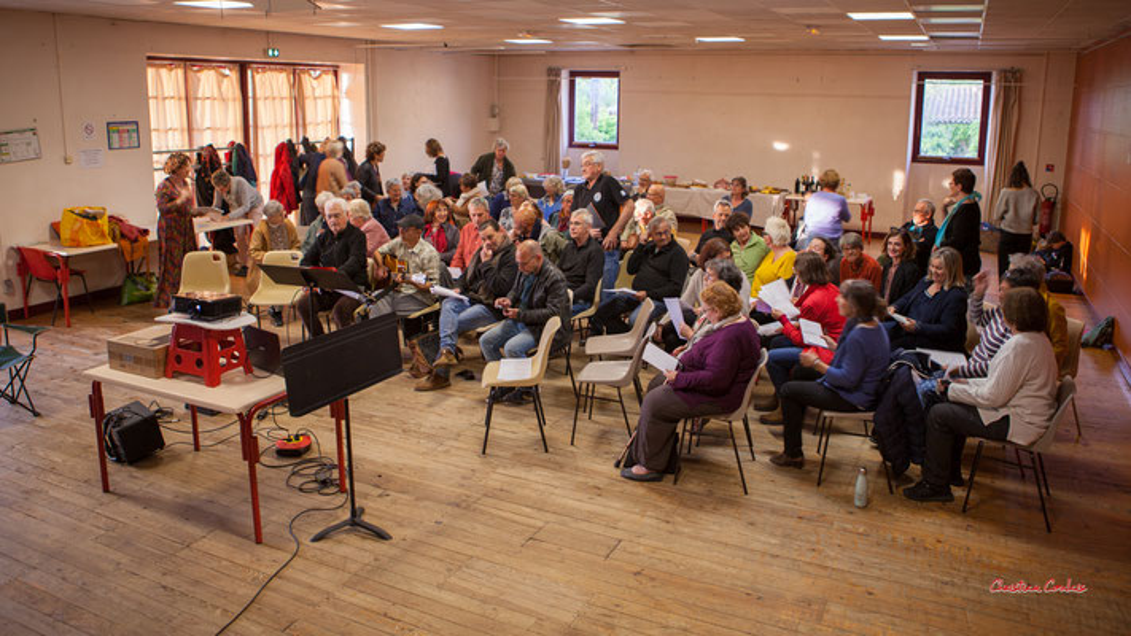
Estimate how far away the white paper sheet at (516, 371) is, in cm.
585.7
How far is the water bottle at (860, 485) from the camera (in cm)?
499.2
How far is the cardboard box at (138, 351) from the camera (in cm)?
487.5
